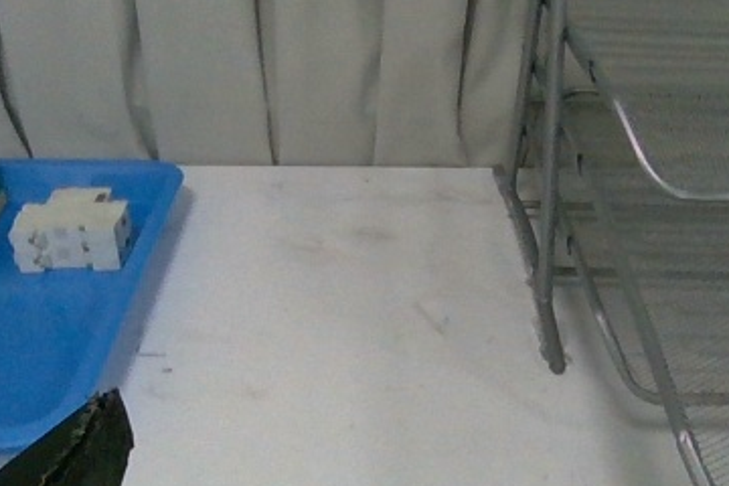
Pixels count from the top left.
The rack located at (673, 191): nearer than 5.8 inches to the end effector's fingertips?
no

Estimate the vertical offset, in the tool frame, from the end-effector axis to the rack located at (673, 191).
3.8 inches down

